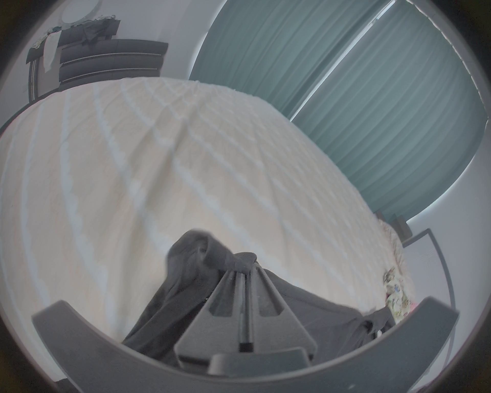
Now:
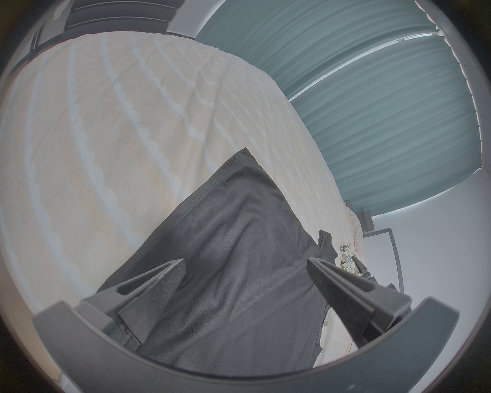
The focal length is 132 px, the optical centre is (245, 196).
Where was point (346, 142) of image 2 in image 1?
[360, 148]
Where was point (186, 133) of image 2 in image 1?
[123, 195]
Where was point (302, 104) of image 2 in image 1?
[306, 118]
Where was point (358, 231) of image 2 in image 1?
[397, 245]
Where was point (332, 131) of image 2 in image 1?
[343, 140]
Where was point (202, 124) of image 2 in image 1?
[152, 174]
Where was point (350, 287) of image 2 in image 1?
on the gripper
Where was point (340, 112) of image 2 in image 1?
[345, 117]
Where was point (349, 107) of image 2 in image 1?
[354, 110]
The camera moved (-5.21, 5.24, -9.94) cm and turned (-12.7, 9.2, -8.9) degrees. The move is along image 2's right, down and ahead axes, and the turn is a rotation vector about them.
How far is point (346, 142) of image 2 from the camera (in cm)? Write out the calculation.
In image 1: (360, 148)
Lens distortion: too large to triangulate
Depth ~ 113.8 cm
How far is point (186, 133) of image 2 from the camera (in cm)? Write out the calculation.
In image 1: (123, 195)
Lens distortion: too large to triangulate
Depth ~ 18.4 cm
